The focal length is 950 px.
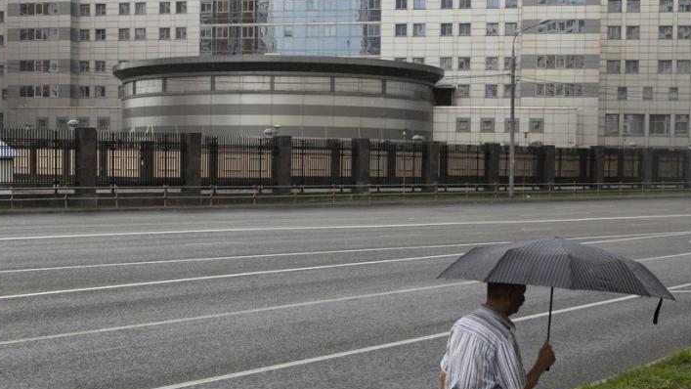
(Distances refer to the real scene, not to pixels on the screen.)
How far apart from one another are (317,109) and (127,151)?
2734cm

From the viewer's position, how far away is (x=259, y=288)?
1626 cm

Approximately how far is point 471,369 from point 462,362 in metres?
0.06

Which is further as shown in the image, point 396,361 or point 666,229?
point 666,229

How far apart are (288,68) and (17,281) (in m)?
52.3

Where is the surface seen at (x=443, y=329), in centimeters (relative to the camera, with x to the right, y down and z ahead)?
(131, 182, 1267)

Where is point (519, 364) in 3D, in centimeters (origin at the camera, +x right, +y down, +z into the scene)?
(90, 88, 486)

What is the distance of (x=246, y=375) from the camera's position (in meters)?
9.90

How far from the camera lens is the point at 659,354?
11.2 m

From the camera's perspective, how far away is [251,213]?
3805cm

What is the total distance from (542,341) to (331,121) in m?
57.2

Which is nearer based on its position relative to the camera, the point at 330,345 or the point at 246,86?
the point at 330,345

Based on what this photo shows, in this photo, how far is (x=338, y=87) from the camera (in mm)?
68385

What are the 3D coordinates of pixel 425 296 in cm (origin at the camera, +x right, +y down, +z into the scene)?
(133, 169, 1566)

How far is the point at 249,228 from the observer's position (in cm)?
2936

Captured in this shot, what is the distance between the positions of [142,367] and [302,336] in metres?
2.46

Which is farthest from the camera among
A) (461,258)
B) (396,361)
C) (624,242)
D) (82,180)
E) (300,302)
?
(82,180)

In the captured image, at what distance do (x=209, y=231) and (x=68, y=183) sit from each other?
14369 millimetres

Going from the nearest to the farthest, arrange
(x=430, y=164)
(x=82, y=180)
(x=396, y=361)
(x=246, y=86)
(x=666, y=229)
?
1. (x=396, y=361)
2. (x=666, y=229)
3. (x=82, y=180)
4. (x=430, y=164)
5. (x=246, y=86)

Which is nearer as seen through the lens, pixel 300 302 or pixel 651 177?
pixel 300 302

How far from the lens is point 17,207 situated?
36.9 m

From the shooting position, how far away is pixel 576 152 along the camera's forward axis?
6358 cm

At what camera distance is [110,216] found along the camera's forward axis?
34560 mm
